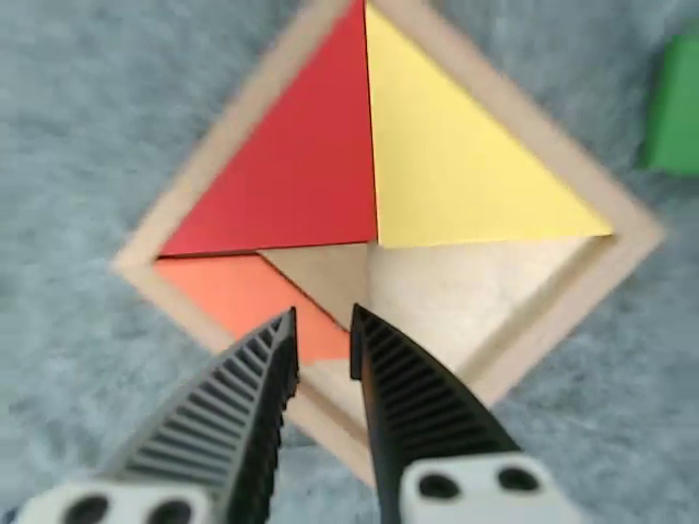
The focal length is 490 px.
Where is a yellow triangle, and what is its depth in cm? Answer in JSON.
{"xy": [457, 180], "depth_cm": 14.6}
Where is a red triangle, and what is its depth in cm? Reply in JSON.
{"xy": [295, 188], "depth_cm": 14.9}
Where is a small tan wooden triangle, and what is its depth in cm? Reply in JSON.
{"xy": [331, 273], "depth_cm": 15.5}
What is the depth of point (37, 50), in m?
0.16
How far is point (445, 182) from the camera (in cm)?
14.6
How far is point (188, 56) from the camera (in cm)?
15.4
